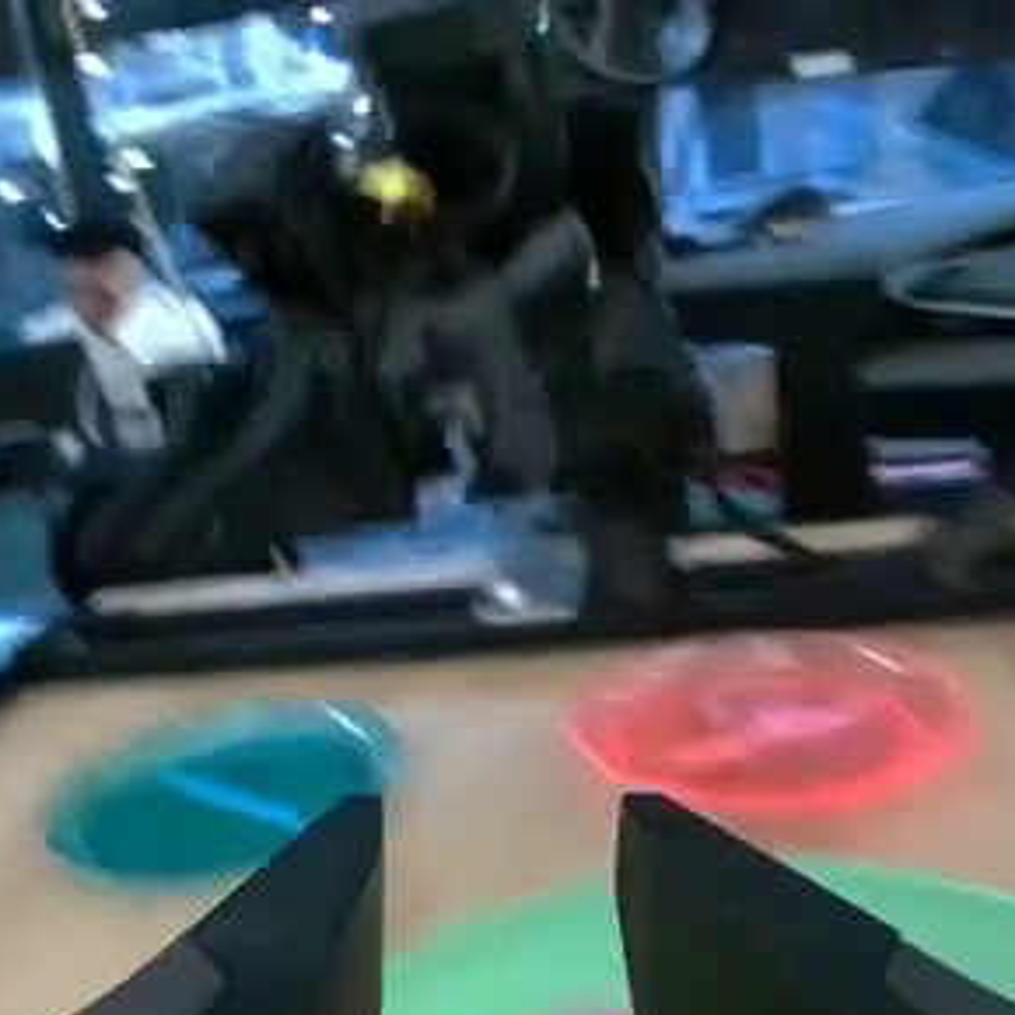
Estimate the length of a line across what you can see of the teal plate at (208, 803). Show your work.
Actual span ~ 15.4 cm
Opposite edges: (55, 851), (390, 740)
Span in pixels = sqrt((390 - 55)**2 + (851 - 740)**2) = 353 px
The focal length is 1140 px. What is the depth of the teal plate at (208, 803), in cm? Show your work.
Distance = focal length * actual span / span in pixels = 1140 * 15.4 / 353 = 49.7 cm
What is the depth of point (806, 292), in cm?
86.8
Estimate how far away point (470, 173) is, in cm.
35.7
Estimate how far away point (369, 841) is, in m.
0.09
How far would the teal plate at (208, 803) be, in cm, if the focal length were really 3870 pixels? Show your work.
Distance = focal length * actual span / span in pixels = 3870 * 15.4 / 353 = 168.8 cm
